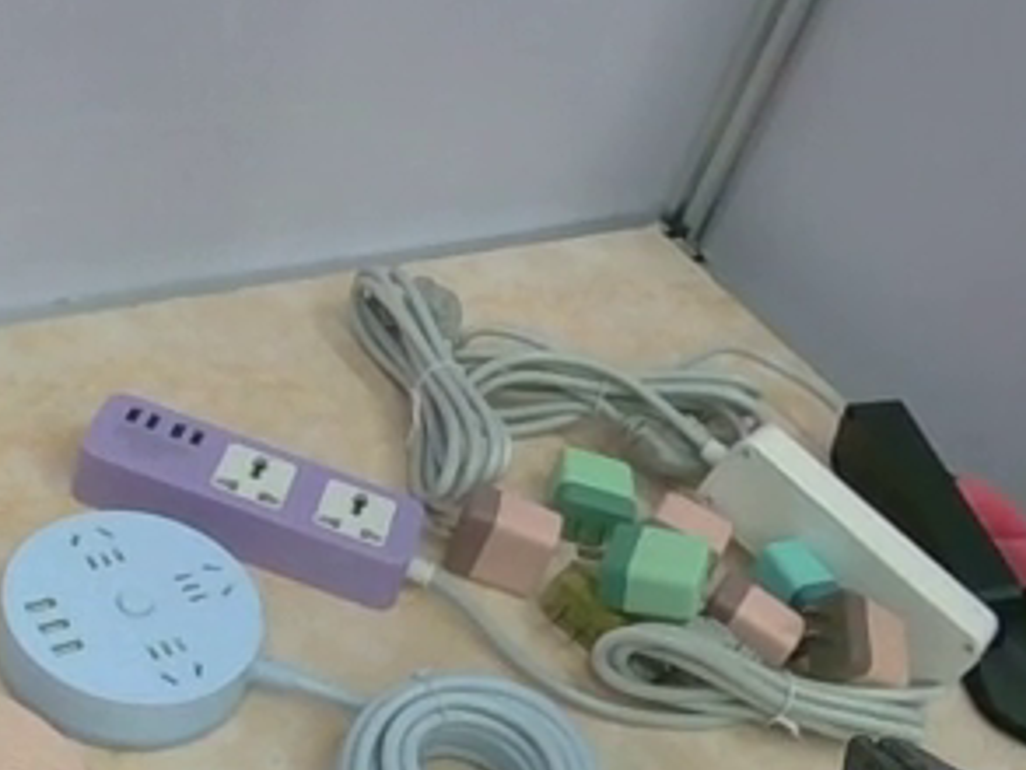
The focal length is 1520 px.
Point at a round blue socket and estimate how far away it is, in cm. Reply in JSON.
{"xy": [127, 631], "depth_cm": 61.2}
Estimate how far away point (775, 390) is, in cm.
93.8
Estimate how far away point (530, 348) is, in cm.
81.6
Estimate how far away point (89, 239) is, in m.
0.81
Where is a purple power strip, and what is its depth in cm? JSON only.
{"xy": [302, 523], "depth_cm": 68.4}
